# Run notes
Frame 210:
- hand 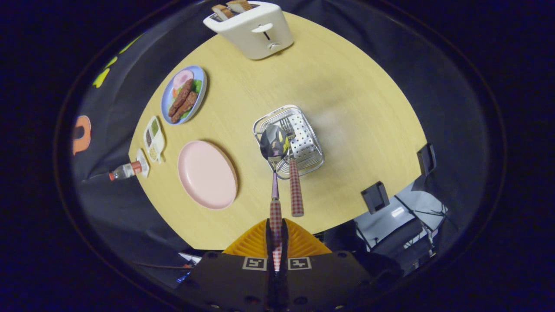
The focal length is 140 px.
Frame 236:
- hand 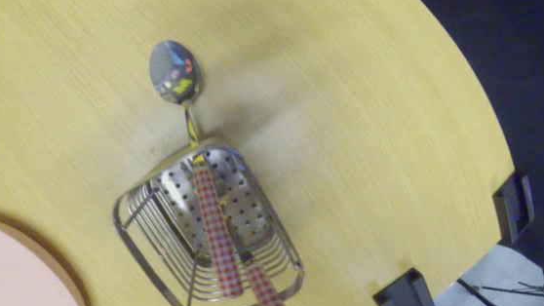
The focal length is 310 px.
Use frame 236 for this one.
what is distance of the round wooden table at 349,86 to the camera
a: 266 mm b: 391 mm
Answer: a
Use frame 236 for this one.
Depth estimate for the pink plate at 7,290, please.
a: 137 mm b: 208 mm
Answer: b
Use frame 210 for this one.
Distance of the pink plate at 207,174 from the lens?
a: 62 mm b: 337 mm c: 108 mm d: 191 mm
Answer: b
